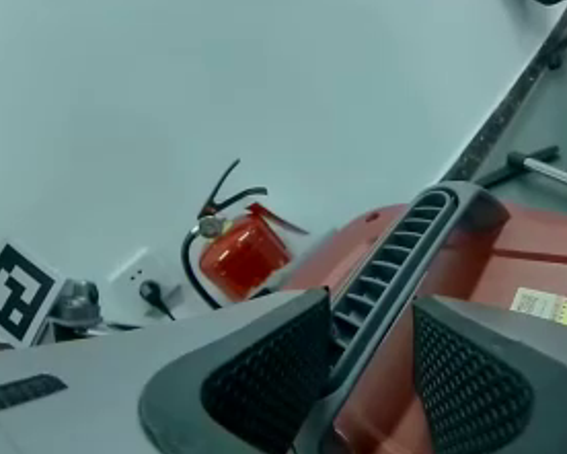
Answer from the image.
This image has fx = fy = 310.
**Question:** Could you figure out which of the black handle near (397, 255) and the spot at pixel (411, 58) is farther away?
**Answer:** spot at pixel (411, 58)

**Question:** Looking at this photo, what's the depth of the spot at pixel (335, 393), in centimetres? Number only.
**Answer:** 10.5

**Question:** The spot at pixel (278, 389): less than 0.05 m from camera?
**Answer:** no

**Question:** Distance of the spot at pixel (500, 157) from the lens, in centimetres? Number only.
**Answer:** 79.1

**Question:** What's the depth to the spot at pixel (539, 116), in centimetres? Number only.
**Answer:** 78.0

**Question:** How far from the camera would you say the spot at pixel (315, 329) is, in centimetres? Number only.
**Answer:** 10.8

